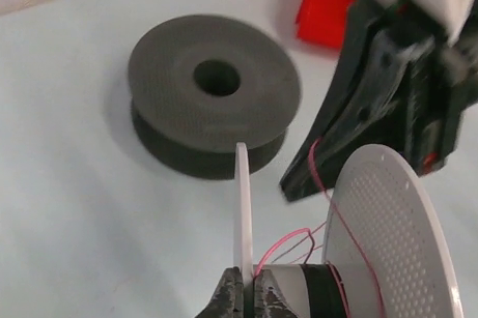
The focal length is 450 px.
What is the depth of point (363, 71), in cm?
23.9
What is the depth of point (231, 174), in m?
0.528
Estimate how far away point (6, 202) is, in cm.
47.1
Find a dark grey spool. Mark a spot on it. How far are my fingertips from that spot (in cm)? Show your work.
Where the fingertips would meet: at (251, 277), depth: about 14.9 cm
Dark grey spool: at (215, 89), depth: about 53.2 cm
Ahead = object depth - fingertip depth = 53.2 - 14.9 = 38.3 cm
Right of the fingertips: about -4.8 cm
Down from the fingertips: about -17.5 cm
Straight-line distance = sqrt(ahead^2 + right^2 + down^2) = sqrt(38.3^2 + (-4.8)^2 + (-17.5)^2) = 42.4 cm
